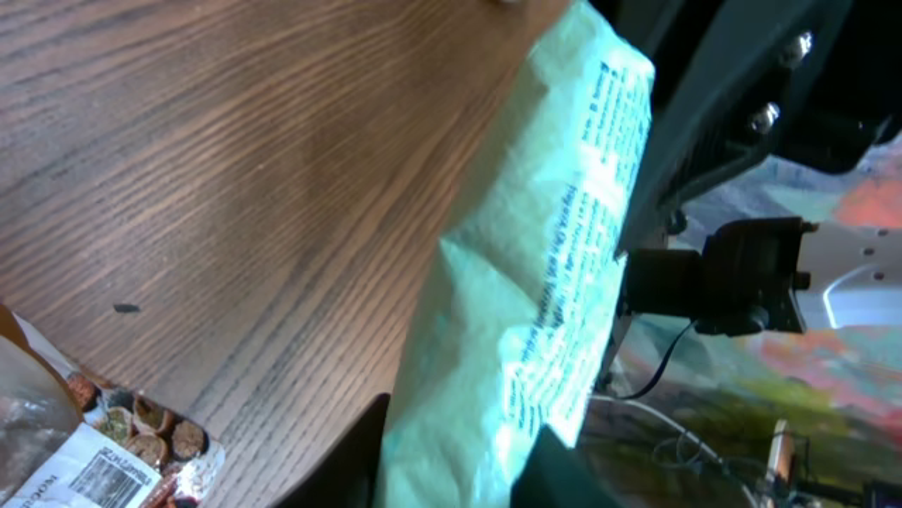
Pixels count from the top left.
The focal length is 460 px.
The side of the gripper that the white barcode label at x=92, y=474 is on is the left.
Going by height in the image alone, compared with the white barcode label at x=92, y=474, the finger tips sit higher.
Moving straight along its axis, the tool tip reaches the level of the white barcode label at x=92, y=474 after 4 cm.
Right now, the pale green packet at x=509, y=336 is 3 cm from the gripper tips.
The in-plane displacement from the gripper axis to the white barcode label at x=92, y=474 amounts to 12 cm left and 7 cm down.
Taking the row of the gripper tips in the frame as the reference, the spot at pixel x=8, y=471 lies below it.
